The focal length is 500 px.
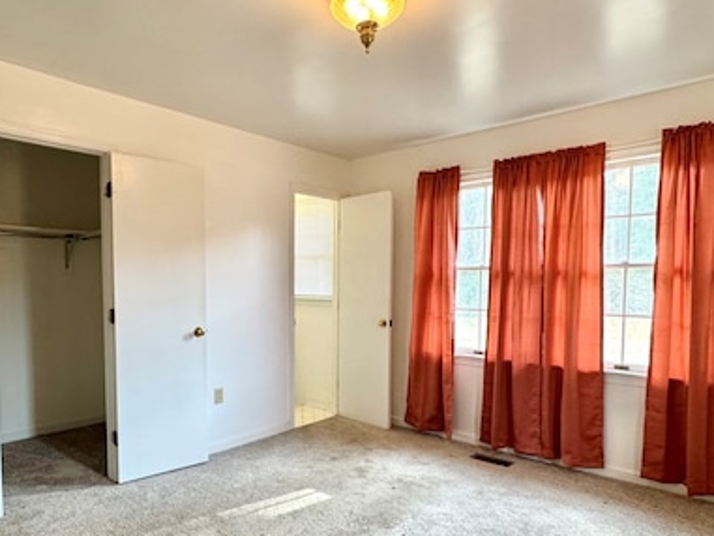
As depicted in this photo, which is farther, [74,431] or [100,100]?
[74,431]

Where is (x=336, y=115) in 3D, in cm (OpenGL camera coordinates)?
(-17, 106, -366)

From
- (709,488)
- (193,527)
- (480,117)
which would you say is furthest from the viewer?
(480,117)

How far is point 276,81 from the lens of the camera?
119 inches

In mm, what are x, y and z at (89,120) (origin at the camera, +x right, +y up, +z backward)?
(-1656, 890, -3045)

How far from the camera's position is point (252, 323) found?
13.2ft

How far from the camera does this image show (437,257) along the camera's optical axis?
420cm

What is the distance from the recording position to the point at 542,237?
3709mm

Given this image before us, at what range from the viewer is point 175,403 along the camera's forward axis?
3.33m

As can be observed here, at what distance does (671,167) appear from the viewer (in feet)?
10.7

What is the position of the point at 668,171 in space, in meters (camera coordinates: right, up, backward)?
(1.85, 0.56, -3.27)

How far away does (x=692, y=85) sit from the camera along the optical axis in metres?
3.27

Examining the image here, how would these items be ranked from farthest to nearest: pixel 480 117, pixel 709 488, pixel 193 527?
1. pixel 480 117
2. pixel 709 488
3. pixel 193 527

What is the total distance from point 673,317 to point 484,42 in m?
1.99

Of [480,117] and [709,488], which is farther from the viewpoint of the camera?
[480,117]

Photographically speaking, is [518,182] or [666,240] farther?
[518,182]

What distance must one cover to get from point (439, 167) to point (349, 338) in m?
1.71

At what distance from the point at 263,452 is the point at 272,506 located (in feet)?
3.14

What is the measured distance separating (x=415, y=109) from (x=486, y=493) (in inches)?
100

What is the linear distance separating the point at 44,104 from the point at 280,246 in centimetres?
197

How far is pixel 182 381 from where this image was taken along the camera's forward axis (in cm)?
337

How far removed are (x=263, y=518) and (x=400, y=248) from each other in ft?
8.58

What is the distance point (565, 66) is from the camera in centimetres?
296
